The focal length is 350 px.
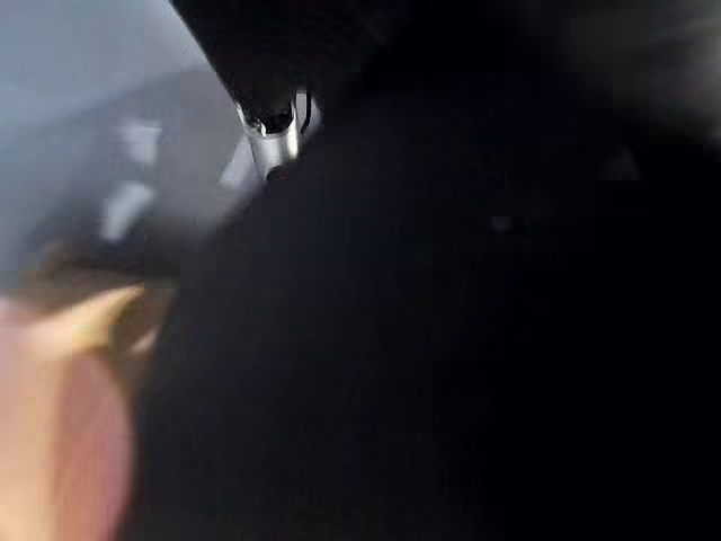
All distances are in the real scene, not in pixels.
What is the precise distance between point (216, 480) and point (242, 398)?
1.4 centimetres

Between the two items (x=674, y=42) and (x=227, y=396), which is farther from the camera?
(x=227, y=396)

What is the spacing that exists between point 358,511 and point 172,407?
0.042 meters

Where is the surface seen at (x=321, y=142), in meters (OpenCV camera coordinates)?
(-0.010, -0.032, 0.077)

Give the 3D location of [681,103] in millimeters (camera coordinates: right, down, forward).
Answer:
(44, -26, 49)

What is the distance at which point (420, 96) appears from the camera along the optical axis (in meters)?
0.059

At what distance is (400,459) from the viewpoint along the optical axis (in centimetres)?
5.7

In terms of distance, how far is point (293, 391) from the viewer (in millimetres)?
66

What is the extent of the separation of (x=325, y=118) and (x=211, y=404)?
0.061 metres

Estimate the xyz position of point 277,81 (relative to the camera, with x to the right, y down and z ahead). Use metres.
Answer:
(-0.017, -0.039, 0.065)

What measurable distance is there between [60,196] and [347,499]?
0.688ft

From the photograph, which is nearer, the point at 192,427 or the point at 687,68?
the point at 687,68

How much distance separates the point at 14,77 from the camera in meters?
0.162

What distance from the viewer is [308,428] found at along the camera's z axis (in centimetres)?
6.2

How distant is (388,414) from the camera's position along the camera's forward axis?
61 mm

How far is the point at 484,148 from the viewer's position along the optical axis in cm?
5.8

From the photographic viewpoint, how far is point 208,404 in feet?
0.227

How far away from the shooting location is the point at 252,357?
71 mm

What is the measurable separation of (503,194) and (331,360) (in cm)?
4.2
